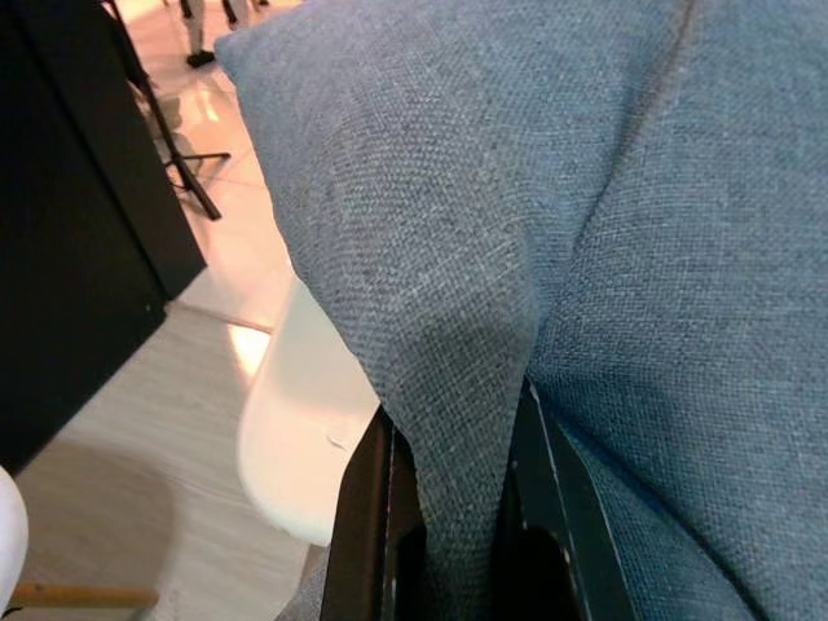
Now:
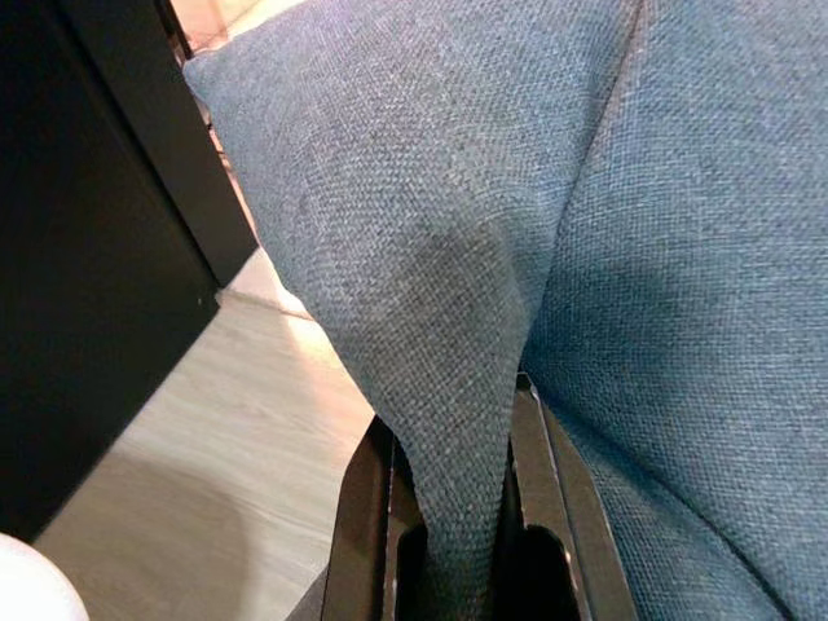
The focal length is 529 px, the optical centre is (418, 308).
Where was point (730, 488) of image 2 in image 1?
[725, 505]
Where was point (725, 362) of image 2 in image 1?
[728, 384]
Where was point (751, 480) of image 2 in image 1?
[745, 499]
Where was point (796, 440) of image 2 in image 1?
[792, 465]
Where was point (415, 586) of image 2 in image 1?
on the gripper
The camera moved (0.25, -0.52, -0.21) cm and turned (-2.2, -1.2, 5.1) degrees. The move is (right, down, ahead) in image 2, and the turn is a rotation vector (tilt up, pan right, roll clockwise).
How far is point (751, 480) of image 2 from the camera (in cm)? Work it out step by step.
In image 1: (745, 499)
Lens distortion: small
Without the rotation = (745, 499) rotated by (2.2, 1.2, -5.1) degrees = (771, 449)
Parallax in y = 449 - 480 = -31 px
Pixels from centre = 449 - 308 = 141 px
Depth = (focal length × move down - pixels from centre × move ahead) / parallax = (529 × (-0.52) - 141 × (-0.21)) / (-31) = (-275.08 - (-29.61)) / (-31) = -245.47 / (-31) = 7.9 cm
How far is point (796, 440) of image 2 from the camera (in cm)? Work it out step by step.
In image 1: (792, 465)
Lens distortion: small
Without the rotation = (792, 465) rotated by (2.2, 1.2, -5.1) degrees = (817, 411)
Parallax in y = 411 - 440 = -29 px
Pixels from centre = 411 - 308 = 103 px
Depth = (focal length × move down - pixels from centre × move ahead) / parallax = (529 × (-0.52) - 103 × (-0.21)) / (-29) = (-275.08 - (-21.63)) / (-29) = -253.45 / (-29) = 8.7 cm
